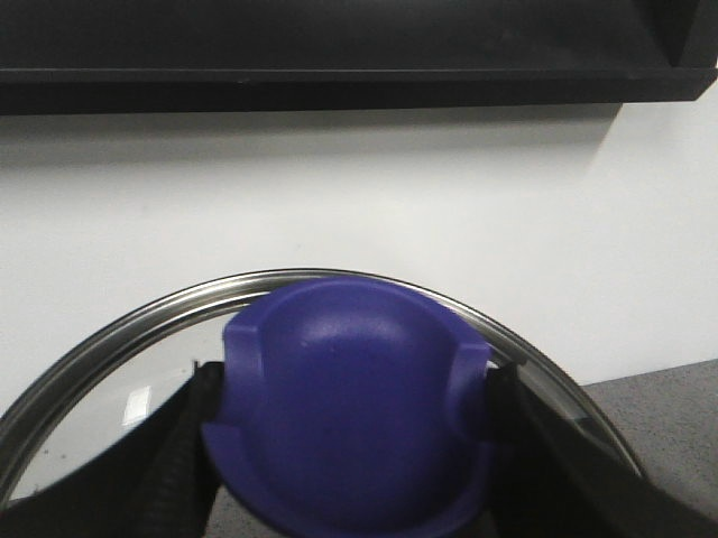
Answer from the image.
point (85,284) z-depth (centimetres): 36.4
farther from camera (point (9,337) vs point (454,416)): point (9,337)
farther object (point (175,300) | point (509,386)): point (175,300)
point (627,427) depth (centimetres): 52.2
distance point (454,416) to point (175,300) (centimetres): 10.7
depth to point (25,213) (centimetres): 33.7
